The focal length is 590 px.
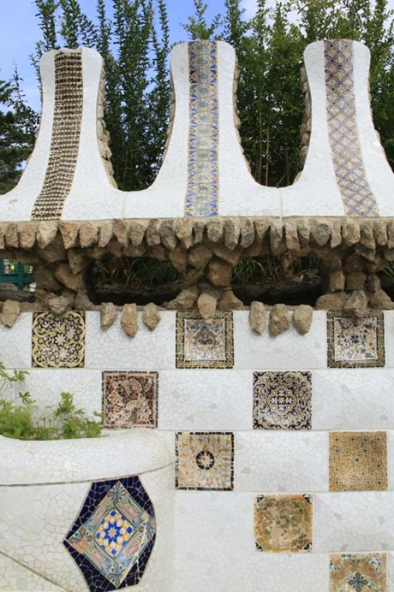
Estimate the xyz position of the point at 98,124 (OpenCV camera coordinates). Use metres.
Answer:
(-0.79, -1.38, 4.72)

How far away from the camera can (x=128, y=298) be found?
18.1ft

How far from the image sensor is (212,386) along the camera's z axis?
13.5ft

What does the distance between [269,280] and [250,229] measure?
2.81 m

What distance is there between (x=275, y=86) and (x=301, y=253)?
329 cm

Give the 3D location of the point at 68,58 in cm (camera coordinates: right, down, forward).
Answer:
(-106, -196, 482)

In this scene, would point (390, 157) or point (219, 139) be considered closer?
point (219, 139)

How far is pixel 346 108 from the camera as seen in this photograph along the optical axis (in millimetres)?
4652

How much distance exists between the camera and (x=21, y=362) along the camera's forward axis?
13.8 ft

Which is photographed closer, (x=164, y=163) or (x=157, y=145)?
(x=164, y=163)

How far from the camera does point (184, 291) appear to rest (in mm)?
4234

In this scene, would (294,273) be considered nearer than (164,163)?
No

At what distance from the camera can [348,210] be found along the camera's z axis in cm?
410

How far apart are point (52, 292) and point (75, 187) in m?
0.80

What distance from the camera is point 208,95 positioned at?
4734 millimetres

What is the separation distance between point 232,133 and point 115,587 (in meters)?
3.30

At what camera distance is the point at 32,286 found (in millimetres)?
9266

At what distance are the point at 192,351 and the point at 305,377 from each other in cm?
81

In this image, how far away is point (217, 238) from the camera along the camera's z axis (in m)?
3.88

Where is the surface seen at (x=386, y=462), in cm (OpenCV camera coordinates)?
(133, 116, 411)

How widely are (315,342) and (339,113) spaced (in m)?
1.87
